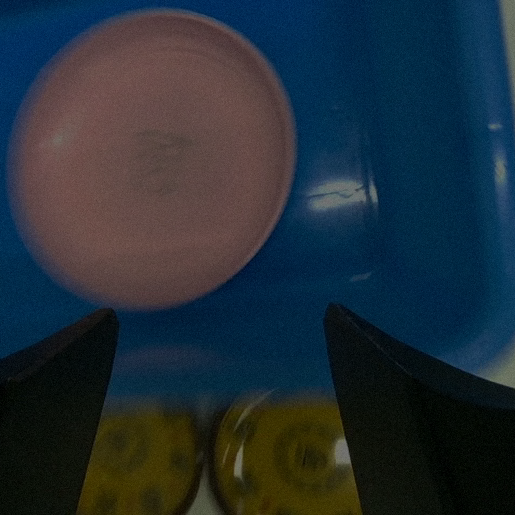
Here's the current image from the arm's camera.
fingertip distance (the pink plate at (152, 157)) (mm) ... 200
